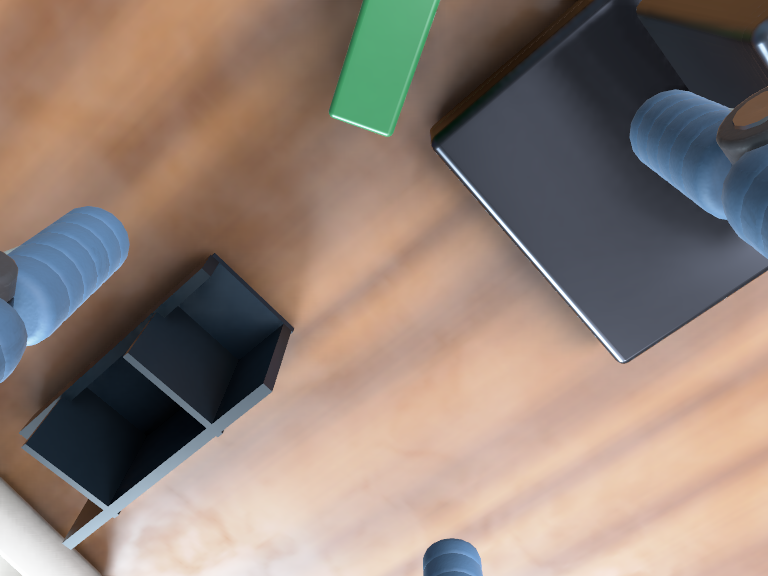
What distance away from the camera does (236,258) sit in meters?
0.314

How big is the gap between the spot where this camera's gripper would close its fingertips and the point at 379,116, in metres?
0.088

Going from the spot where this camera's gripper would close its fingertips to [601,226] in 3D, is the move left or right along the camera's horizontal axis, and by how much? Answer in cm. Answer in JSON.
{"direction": "right", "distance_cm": 8.1}

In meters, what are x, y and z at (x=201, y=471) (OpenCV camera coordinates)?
(-0.094, 0.095, 0.366)

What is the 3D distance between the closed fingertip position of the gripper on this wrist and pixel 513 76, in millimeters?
129

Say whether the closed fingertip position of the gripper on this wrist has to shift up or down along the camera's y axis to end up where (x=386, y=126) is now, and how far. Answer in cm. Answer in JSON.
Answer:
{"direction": "up", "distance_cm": 6.2}

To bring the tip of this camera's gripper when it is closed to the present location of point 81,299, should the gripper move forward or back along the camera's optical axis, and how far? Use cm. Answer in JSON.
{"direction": "back", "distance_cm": 3.0}

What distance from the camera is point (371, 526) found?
1.240ft

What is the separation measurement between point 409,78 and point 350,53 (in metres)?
0.020

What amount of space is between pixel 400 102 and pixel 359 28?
0.025 metres

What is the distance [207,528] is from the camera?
38.2 centimetres

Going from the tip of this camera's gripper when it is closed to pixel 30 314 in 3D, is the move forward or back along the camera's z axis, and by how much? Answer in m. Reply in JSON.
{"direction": "back", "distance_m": 0.042}

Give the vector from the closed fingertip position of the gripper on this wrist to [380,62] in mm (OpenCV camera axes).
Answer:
(-5, -80, 52)

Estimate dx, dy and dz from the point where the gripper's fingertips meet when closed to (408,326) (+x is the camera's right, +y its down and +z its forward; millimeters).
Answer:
(7, 8, 159)

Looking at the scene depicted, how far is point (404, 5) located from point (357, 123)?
0.038m

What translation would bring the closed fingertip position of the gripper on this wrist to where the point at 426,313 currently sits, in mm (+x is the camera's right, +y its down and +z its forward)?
(15, 2, 156)

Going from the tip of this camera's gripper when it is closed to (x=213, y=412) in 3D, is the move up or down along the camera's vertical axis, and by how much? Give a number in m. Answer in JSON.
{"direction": "down", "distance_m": 0.042}

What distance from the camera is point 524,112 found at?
258mm

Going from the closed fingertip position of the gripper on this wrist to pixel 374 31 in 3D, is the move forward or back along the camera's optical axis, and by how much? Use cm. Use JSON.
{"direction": "forward", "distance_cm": 4.8}

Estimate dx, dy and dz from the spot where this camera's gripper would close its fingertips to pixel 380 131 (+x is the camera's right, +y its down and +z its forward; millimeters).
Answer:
(-5, -60, 61)
